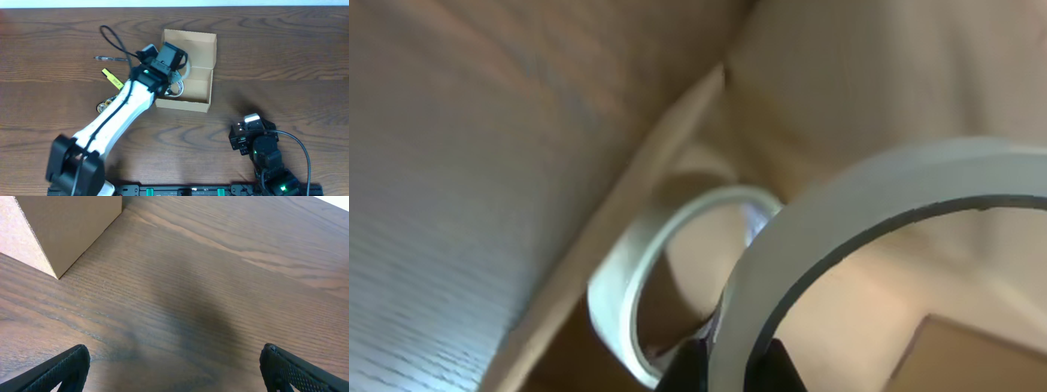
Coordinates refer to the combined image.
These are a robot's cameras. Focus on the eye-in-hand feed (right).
Question: the depth at pixel (434, 120)?
1. 0.03 m
2. 0.05 m
3. 0.11 m
4. 0.21 m
Answer: 4

Question: Has pixel (546, 204) got more than 0.093 m of space between it and the camera?
1. Yes
2. No
Answer: 1

Question: Could you estimate how far pixel (690, 355) is from the camera?
1. 0.08 m
2. 0.18 m
3. 0.26 m
4. 0.12 m
Answer: 1

Question: How far is pixel (520, 213) from where the picture was taken?
1. 0.22 m
2. 0.39 m
Answer: 1

